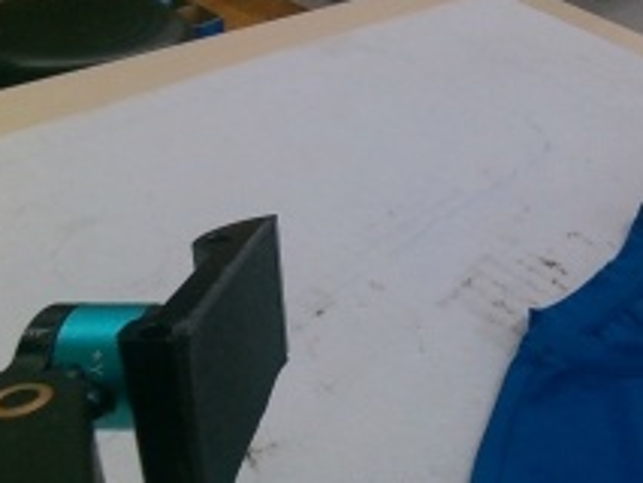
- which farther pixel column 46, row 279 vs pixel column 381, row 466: Pixel column 46, row 279
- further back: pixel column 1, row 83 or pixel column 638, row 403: Pixel column 1, row 83
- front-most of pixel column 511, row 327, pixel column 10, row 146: Pixel column 511, row 327
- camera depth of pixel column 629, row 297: 312 mm
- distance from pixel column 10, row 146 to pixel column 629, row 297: 339 mm
